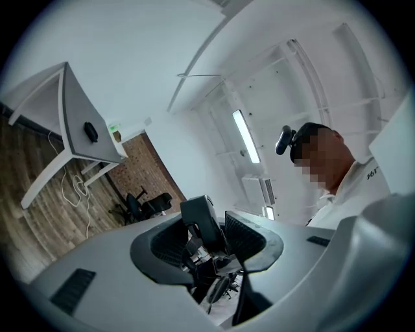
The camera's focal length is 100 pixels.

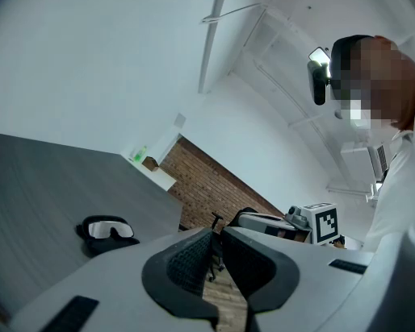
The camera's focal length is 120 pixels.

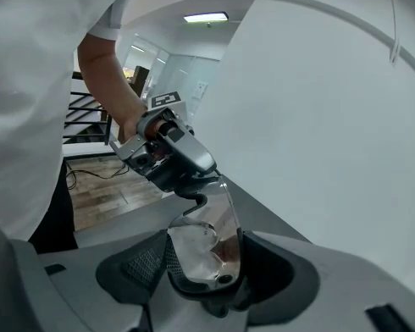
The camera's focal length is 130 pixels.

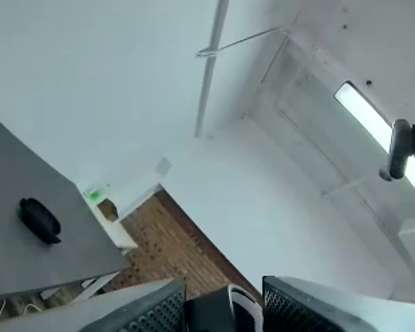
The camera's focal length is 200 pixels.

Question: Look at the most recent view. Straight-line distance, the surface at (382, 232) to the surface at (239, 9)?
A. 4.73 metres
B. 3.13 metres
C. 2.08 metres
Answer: B

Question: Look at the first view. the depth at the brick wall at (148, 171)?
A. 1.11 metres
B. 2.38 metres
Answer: B

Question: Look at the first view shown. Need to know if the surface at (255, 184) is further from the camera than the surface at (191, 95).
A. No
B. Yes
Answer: B

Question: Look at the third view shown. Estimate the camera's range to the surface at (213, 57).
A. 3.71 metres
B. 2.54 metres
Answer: B

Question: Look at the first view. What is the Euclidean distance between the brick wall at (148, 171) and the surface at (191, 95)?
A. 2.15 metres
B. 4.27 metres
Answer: A

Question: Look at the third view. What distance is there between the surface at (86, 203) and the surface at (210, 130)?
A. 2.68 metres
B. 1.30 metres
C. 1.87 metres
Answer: B

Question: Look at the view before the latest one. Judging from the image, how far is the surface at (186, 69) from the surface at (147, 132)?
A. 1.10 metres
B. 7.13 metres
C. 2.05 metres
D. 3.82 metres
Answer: D

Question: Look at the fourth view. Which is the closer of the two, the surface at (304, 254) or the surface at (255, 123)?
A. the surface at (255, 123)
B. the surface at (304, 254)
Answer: B

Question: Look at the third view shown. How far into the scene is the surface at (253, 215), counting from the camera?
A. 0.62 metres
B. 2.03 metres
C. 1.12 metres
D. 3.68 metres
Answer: A

